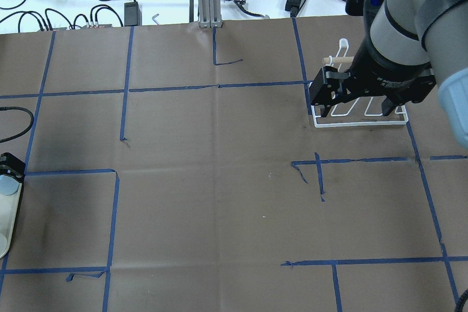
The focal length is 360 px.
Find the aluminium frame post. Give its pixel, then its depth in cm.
(209, 14), 102.7 cm
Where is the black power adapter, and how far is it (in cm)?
(132, 13), 120.8 cm
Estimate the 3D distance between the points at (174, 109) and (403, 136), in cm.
58.0
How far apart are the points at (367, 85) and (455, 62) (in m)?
0.175
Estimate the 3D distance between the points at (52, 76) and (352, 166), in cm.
85.0
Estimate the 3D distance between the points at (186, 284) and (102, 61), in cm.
67.4
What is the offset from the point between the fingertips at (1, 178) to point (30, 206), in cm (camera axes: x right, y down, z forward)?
2.5, 6.8, 7.5
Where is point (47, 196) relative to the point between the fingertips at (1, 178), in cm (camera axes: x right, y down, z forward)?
6.4, 4.5, 8.3
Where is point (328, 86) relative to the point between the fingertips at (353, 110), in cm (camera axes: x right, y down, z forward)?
-6.8, -1.5, -9.3
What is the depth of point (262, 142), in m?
0.905
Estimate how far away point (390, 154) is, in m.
0.869
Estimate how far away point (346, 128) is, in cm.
90.7
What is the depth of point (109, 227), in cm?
83.3
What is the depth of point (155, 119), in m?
0.950
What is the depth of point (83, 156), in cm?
91.3
